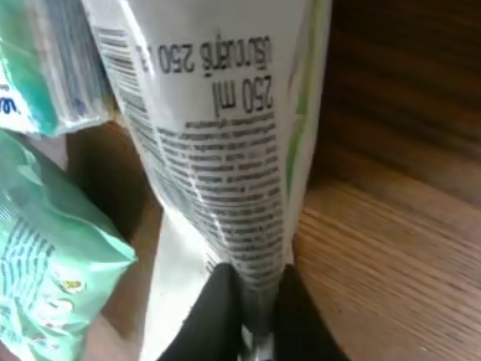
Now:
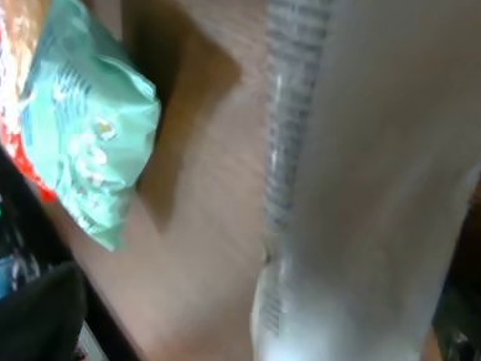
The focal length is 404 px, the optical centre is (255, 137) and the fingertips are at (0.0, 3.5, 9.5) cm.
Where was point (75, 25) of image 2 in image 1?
[22, 174]
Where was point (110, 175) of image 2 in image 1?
[74, 319]
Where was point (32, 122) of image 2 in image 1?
out of view
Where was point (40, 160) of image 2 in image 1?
out of view
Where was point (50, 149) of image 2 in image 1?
out of view
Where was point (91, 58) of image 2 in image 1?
[48, 212]
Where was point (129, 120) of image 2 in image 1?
[101, 274]
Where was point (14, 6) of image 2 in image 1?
out of view
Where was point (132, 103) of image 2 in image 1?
[105, 261]
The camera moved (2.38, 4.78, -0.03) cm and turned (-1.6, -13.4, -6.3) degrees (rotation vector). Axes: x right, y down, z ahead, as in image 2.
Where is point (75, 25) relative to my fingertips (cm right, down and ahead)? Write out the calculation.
Same point in image 1: (22, 174)
Lens distortion: small
With the camera's turn undone = (22, 174) rotated by (1.6, 13.4, 6.3) degrees = (133, 141)
Parallax in y = 141 - 25 = 116 px
Pixels from centre = 141 - 137 = 4 px
Depth = (focal length * move down - pixels from centre * move ahead) / parallax = (404 * 4.78 - 4 * (-0.03)) / 116 = (1931.12 - (-0.12)) / 116 = 1931.24 / 116 = 16.6 cm
Right of the camera = (x - centre x) * depth / focal length = (75 - 255) * 16.6 / 404 = -7.4 cm
Down from the camera = (y - centre y) * depth / focal length = (25 - 137) * 16.6 / 404 = -4.6 cm
Offset = (right, down, depth) - fingertips = (-7.4, -4.6, 16.6) - (0.0, 3.5, 9.5) = (-7.4, -8.1, 7.1) cm
If I closed now, would that point be between the fingertips? no
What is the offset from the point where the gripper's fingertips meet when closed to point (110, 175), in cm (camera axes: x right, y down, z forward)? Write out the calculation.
Same point in image 1: (74, 319)
Lens distortion: small
With the camera's turn undone = (74, 319) rotated by (1.6, 13.4, 6.3) degrees = (163, 278)
Parallax in y = 278 - 175 = 103 px
Pixels from centre = 278 - 137 = 141 px
Depth = (focal length * move down - pixels from centre * move ahead) / parallax = (404 * 4.78 - 141 * (-0.03)) / 103 = (1931.12 - (-4.23)) / 103 = 1935.35 / 103 = 18.8 cm
Right of the camera = (x - centre x) * depth / focal length = (110 - 255) * 18.8 / 404 = -6.7 cm
Down from the camera = (y - centre y) * depth / focal length = (175 - 137) * 18.8 / 404 = 1.8 cm
Offset = (right, down, depth) - fingertips = (-6.7, 1.8, 18.8) - (0.0, 3.5, 9.5) = (-6.7, -1.7, 9.3) cm
If I closed now, would that point be between the fingertips? no
